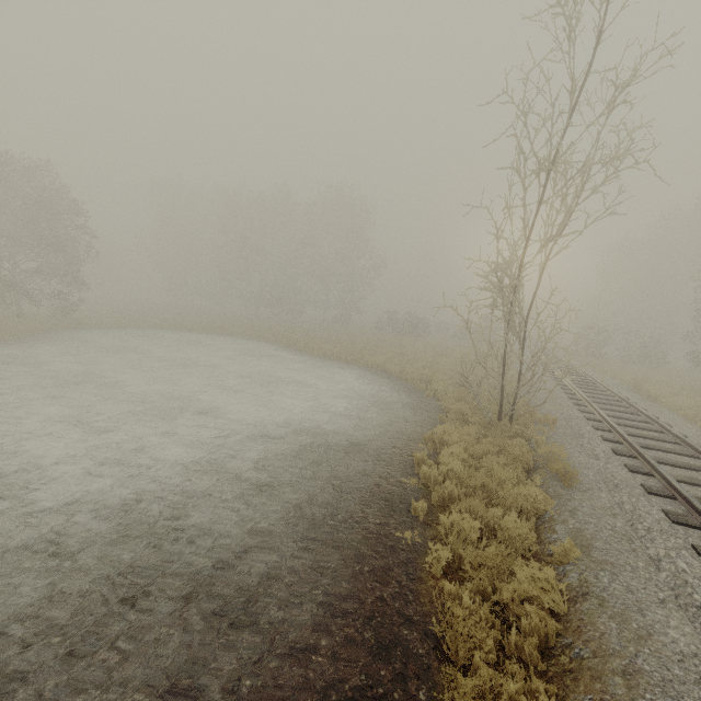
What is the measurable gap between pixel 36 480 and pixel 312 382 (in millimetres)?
10446

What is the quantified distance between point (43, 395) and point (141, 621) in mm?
10722

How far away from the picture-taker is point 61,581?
14.8ft

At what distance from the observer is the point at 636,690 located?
320 cm

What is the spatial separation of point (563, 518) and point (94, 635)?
675 centimetres

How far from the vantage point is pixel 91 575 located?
4.64 meters

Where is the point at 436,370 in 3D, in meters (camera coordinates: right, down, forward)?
(4.63, 1.09, 18.86)

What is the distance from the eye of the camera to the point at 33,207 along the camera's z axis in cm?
2252

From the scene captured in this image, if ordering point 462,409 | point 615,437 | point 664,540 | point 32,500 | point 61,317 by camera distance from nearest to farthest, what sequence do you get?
point 664,540 < point 32,500 < point 615,437 < point 462,409 < point 61,317

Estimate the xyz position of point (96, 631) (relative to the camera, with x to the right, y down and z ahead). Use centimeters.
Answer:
(-283, 313, 391)

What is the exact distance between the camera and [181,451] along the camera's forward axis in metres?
8.35

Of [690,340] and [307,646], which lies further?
[690,340]

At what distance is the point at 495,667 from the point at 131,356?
66.2 ft

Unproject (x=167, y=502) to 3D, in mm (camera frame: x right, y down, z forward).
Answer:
(-3323, 2747, 6348)

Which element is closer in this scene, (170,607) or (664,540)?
(170,607)

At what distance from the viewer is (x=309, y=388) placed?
598 inches

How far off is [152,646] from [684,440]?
12433 mm

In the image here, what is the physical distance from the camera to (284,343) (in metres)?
27.3

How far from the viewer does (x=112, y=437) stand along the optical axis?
8.82 metres

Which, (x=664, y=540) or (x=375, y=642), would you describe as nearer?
(x=375, y=642)

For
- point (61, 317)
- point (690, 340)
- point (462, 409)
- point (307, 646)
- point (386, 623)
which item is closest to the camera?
point (307, 646)
